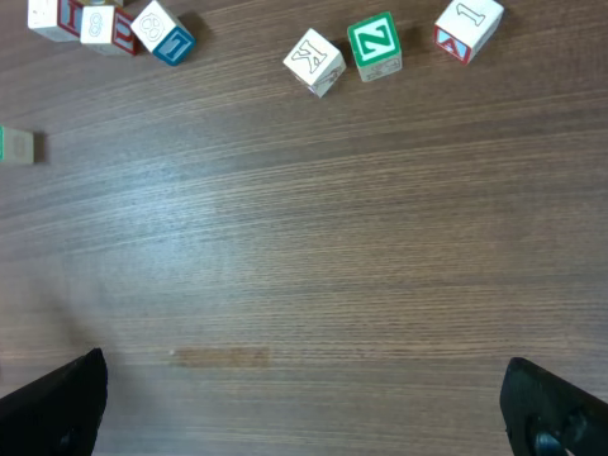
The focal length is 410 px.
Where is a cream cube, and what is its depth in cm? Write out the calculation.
Pixel: (314, 58)
Opposite edges: (296, 45), (335, 80)
Span in pixels = √((335 − 296)² + (80 − 45)²) = 52 px
Actual span ≈ 3.6 cm
Distance = focal length × actual span / span in pixels = 410 × 3.6 / 52 = 28.4 cm
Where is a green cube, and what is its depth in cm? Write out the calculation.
Pixel: (374, 33)
Opposite edges: (353, 54), (397, 40)
Span in pixels = √((397 − 353)² + (54 − 40)²) = 46 px
Actual span ≈ 3.0 cm
Distance = focal length × actual span / span in pixels = 410 × 3.0 / 46 = 26.7 cm
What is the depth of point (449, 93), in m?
0.287
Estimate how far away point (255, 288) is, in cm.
32.5
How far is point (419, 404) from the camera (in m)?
0.294
